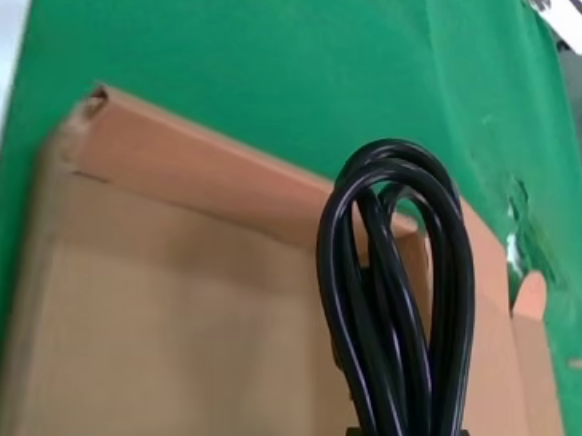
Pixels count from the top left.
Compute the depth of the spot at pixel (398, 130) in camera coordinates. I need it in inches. 17.5
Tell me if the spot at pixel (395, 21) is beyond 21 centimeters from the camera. yes
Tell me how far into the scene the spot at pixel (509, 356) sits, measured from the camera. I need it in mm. 424
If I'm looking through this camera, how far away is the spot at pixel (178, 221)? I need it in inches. 11.3
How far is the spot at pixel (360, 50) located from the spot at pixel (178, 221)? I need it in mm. 223
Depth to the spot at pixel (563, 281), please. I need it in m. 0.538
